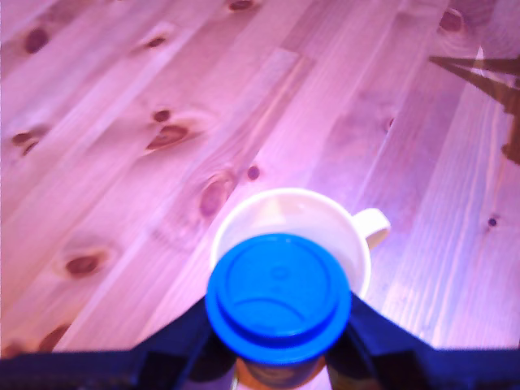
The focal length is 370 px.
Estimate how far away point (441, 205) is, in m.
0.29
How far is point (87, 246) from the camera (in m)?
0.29
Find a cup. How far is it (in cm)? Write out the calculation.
Pixel: (279, 292)
Edges: (217, 262), (332, 344)
Size in the image = √((332 - 217)² + (344 - 262)²) = 141 px
Physical size ≈ 3.3 cm
Distance = focal length · physical size / size in the image = 370 · 3.3 / 141 = 8.7 cm
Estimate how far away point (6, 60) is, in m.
0.39
